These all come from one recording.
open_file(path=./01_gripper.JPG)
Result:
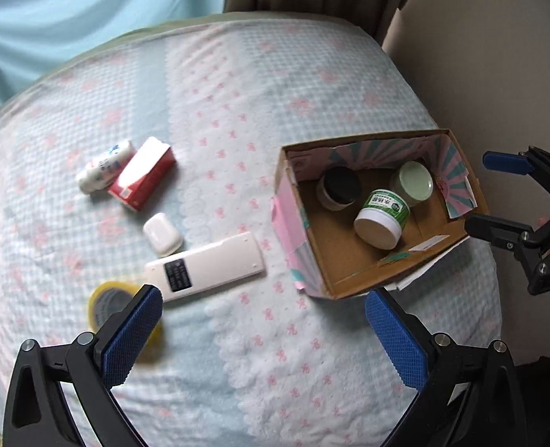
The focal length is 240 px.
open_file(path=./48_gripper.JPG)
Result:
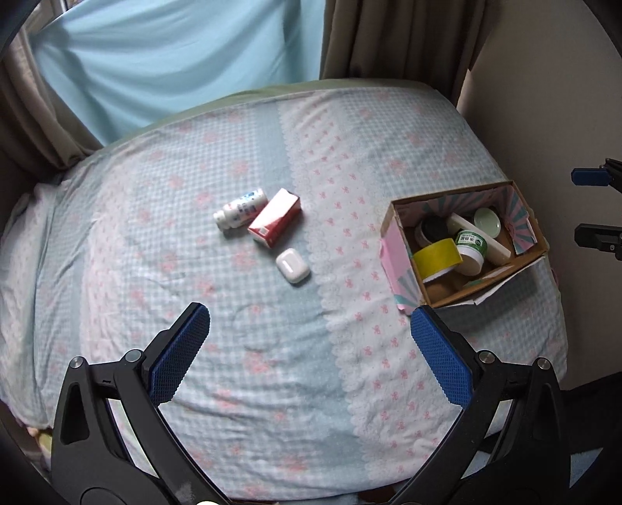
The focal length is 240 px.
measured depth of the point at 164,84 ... 69.7 cm.
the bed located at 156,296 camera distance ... 39.6 cm.
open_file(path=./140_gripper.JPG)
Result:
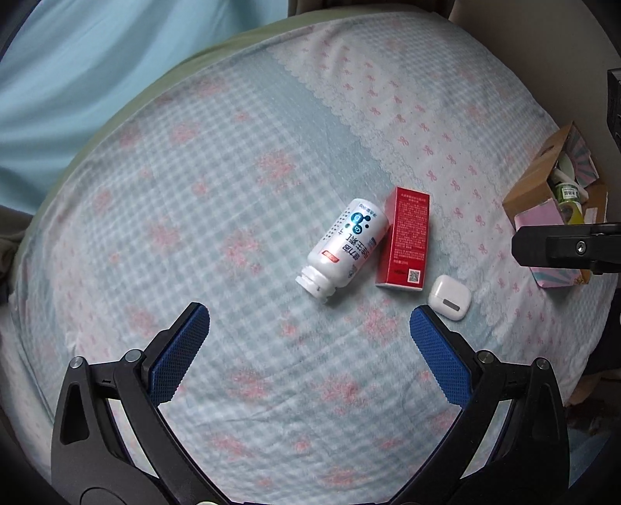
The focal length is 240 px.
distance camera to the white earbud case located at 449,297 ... 23.7 cm.
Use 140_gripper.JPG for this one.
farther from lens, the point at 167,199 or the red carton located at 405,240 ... The point at 167,199.
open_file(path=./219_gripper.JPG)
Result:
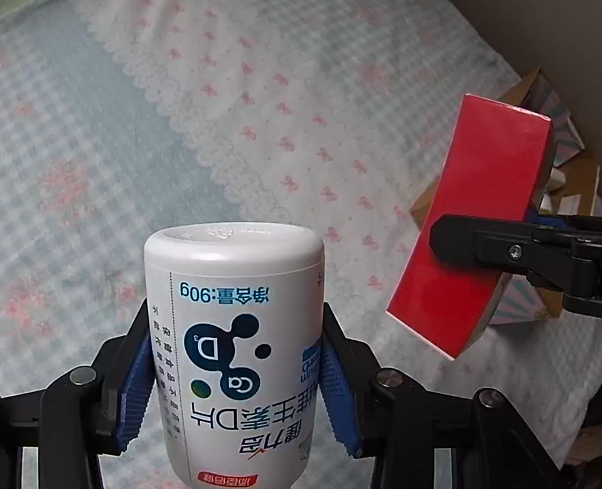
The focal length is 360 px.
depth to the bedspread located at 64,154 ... 26.0 cm.
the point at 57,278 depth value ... 23.9 cm.
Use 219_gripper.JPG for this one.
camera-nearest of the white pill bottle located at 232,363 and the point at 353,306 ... The white pill bottle located at 232,363.
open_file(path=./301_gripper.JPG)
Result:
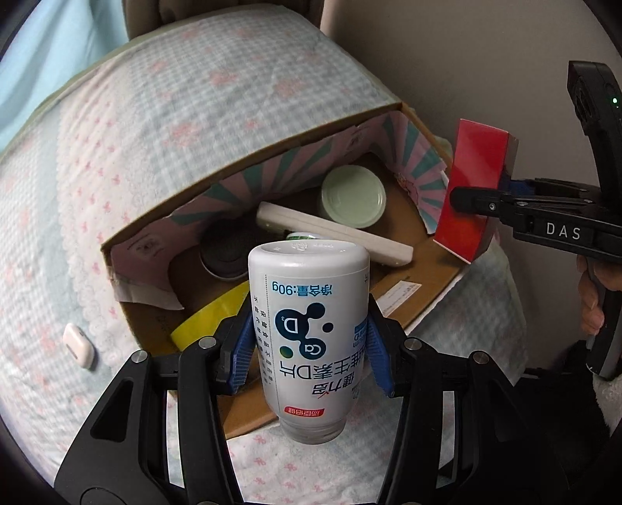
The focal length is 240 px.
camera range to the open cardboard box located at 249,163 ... 17.4 cm.
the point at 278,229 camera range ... 21.4 cm.
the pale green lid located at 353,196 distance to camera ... 24.0 cm.
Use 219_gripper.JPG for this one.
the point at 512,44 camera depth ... 63.4 cm.
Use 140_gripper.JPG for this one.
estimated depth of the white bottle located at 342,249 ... 22.0 cm.
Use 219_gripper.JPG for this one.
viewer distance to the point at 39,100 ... 25.9 cm.
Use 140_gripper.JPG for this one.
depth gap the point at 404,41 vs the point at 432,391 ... 12.3 cm.
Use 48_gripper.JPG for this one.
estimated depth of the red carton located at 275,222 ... 41.6 cm.
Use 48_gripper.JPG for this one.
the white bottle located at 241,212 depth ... 42.8 cm.
